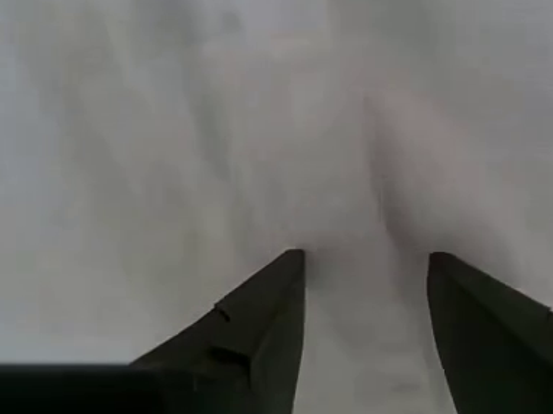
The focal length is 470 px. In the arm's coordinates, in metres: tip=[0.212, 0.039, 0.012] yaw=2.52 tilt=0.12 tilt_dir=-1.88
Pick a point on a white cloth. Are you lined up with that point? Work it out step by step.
White cloth: pixel (346, 146)
Where the gripper would land: (360, 248)
Offset right in the picture ≈ -0.004 m
Offset up in the picture ≈ 0.026 m
Picture right, in the arm's axes = (cos(yaw), sin(yaw)) = (cos(2.52), sin(2.52)) = (-0.813, 0.582)
Picture up, in the arm's axes = (-sin(yaw), cos(yaw)) = (-0.582, -0.813)
Move = offset right × picture right + offset up × picture up = -0.004 × (-0.813, 0.582) + 0.026 × (-0.582, -0.813) = (-0.012, -0.023) m
Goal = tip + move = (0.212, 0.039) + (-0.012, -0.023) = (0.200, 0.016) m
Length of the move = √((-0.012)² + (-0.023)²) = 0.026 m
Lined up (within 0.02 m)? 0.026 ≥ 0.02, so no
